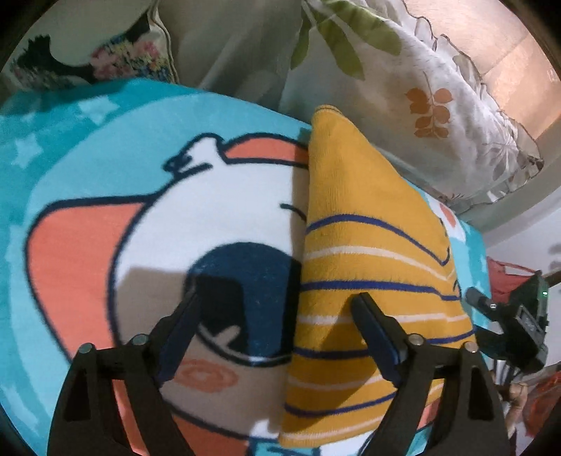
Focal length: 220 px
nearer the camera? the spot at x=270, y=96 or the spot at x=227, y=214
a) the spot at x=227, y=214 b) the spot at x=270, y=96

a)

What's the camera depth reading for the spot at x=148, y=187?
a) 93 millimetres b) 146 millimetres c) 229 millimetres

b)

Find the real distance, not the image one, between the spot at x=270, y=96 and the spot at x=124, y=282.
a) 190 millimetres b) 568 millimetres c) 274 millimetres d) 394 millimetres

c)

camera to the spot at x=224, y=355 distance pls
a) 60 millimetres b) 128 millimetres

b)

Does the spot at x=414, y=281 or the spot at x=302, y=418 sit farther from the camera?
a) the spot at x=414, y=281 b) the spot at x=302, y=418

a)

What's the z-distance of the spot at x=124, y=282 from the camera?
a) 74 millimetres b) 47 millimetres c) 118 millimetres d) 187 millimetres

c)

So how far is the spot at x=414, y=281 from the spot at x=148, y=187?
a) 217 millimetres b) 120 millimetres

a)

